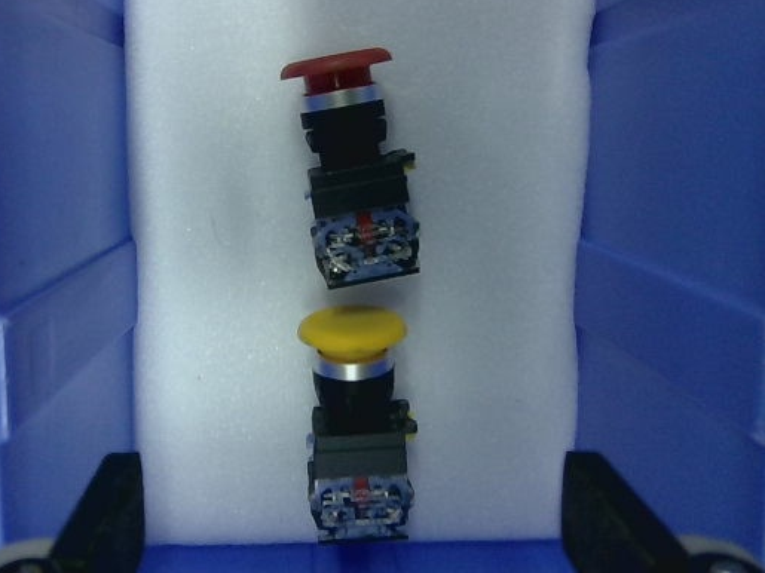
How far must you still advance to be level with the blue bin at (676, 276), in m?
0.04 meters in the pointing direction.

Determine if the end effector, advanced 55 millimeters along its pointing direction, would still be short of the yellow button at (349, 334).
yep

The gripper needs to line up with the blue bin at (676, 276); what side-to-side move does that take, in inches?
I'd say 4 inches to the right.

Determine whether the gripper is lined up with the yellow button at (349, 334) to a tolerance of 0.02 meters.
yep

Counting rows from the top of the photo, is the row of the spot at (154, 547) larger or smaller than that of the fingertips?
The row number is larger for the spot at (154, 547).

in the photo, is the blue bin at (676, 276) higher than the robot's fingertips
Yep.

